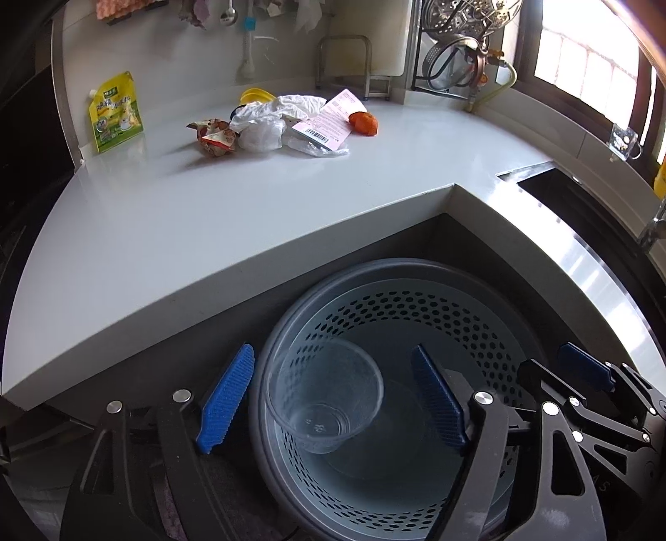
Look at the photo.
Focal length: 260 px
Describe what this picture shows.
A gripper with blue pads holds a position over a grey perforated basket with a clear plastic cup, beside a curved white kitchen counter with some crumpled rubbish and a yellow-green packet on it.
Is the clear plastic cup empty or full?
The clear plastic cup is empty.
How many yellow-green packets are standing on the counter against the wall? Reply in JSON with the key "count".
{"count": 1}
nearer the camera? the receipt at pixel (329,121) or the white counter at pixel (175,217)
Pretty sure it's the white counter.
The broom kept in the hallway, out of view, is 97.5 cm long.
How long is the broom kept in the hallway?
The broom in the hallway is 97.5 cm long.
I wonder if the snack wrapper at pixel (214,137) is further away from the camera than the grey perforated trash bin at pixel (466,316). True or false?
False
